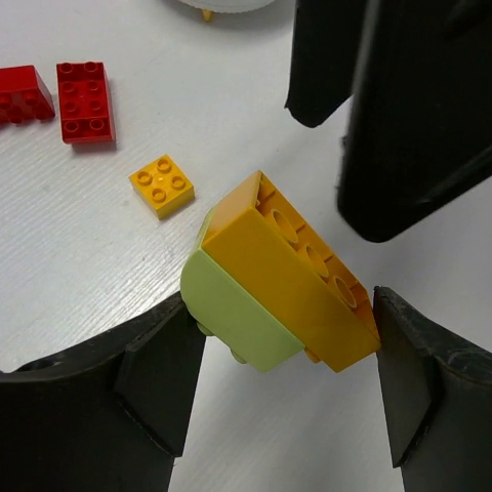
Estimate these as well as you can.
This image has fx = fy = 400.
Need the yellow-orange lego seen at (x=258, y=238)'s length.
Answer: 2.7 in.
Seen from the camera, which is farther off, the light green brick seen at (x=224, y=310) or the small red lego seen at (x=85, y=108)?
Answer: The small red lego.
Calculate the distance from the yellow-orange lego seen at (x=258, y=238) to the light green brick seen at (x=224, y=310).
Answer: 1.0 in.
